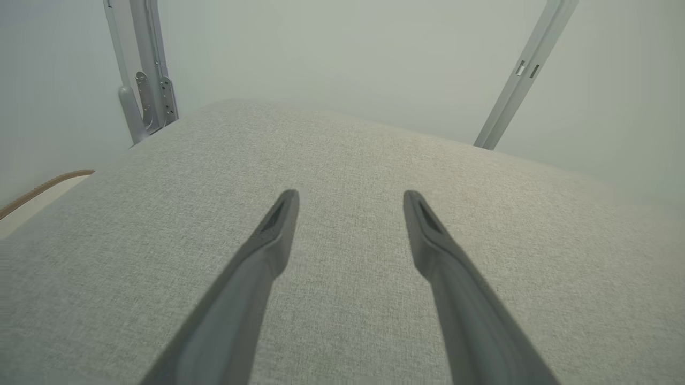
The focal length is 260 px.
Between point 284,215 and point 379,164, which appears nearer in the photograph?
point 284,215

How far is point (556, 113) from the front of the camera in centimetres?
71.9

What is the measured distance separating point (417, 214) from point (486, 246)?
211 mm

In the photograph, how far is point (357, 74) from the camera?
27.94 inches

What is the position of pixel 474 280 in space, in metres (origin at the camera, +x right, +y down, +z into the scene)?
(0.034, 0.025, 0.067)

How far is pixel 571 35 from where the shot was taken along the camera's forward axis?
608 mm

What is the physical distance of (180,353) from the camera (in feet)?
0.168

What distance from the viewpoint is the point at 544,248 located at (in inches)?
10.52

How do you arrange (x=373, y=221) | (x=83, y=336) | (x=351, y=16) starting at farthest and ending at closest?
1. (x=351, y=16)
2. (x=373, y=221)
3. (x=83, y=336)

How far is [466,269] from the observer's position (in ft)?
0.228

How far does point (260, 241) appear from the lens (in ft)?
0.256

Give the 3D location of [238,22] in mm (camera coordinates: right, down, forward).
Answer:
(-272, -421, 662)

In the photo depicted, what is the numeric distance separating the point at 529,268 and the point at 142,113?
3.194 ft

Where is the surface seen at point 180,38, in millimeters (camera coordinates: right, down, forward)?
(-448, -402, 697)

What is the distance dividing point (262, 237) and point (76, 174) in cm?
71.1

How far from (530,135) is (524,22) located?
316mm

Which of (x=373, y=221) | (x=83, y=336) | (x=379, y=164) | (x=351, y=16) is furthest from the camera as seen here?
(x=351, y=16)

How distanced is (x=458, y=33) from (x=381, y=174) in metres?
0.527

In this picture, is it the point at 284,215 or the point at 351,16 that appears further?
the point at 351,16

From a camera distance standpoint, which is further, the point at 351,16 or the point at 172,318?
the point at 351,16

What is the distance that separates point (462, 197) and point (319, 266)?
0.198m

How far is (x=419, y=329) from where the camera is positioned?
0.613ft

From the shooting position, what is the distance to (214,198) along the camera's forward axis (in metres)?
0.248
